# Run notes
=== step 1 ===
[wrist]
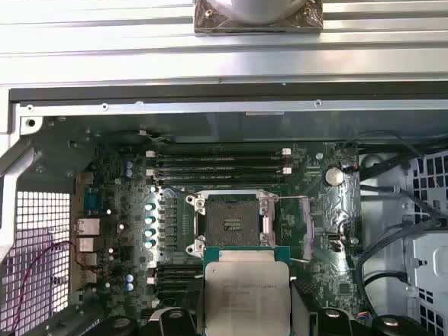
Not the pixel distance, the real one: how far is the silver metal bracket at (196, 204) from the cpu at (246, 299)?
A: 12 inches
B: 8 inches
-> B
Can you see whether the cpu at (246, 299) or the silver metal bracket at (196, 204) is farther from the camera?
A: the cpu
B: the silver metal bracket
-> B
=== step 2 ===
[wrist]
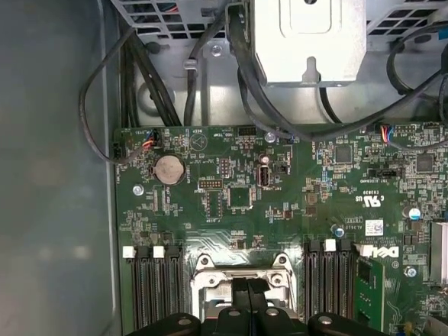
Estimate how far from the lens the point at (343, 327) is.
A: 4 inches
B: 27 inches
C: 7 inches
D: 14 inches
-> A
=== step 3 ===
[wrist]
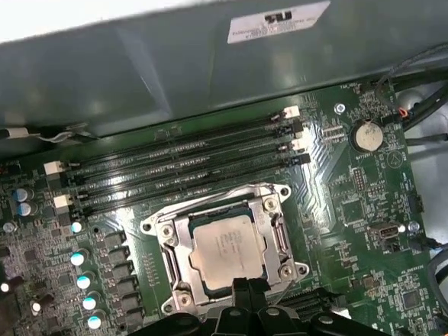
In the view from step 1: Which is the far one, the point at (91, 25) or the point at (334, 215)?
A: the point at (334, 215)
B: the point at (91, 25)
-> B
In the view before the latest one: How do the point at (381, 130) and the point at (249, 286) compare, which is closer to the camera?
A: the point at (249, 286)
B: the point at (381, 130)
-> A
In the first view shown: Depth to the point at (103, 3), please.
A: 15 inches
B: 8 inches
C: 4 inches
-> A
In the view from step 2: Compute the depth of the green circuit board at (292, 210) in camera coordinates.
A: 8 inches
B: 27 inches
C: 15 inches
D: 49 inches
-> A
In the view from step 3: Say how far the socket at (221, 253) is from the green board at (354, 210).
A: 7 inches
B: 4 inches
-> B
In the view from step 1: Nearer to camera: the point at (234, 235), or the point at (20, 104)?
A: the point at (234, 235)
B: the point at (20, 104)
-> B
